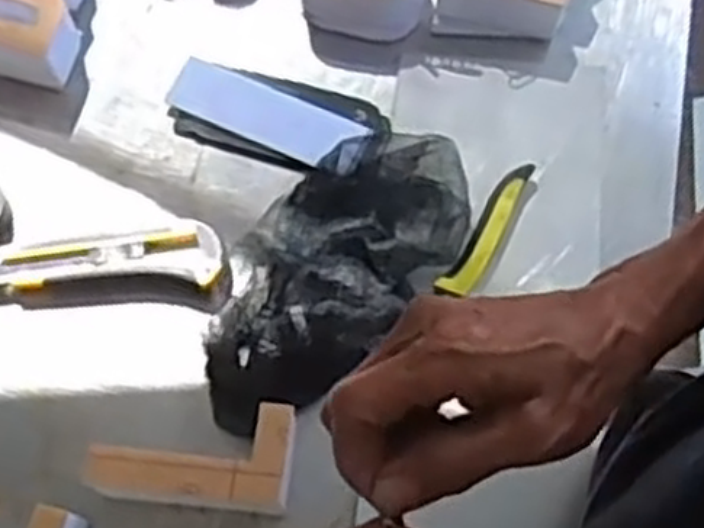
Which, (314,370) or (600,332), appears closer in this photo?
(600,332)

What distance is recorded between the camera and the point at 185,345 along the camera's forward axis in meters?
0.67

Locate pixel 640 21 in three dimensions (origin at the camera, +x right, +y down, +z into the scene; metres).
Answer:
(0.200, -0.168, 0.747)

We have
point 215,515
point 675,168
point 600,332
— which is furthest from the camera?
point 675,168

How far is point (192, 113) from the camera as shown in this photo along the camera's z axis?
0.73 meters

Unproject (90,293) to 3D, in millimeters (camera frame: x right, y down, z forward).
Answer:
(-161, 18, 680)

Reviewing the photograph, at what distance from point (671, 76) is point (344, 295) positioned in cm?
27.9

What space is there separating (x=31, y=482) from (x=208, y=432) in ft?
0.35

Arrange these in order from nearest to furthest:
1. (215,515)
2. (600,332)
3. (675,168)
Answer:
(600,332) < (215,515) < (675,168)

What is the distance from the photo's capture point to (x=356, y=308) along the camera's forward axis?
64.4 centimetres

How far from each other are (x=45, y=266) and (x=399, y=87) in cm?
25.6

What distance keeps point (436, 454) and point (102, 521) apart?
12.07 inches

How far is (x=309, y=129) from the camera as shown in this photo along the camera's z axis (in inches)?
27.85

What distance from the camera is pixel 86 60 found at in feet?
2.48

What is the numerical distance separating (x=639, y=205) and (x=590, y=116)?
0.07 meters

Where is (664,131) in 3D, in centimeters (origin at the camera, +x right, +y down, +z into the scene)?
(20.9, -8.9, 72.2)

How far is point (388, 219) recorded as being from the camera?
25.35 inches

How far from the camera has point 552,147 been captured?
0.72 metres

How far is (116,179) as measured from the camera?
71.2 centimetres

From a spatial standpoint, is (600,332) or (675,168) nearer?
(600,332)

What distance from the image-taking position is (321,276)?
2.106ft

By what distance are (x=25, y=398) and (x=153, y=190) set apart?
0.501 ft

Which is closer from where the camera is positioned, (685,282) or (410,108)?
(685,282)
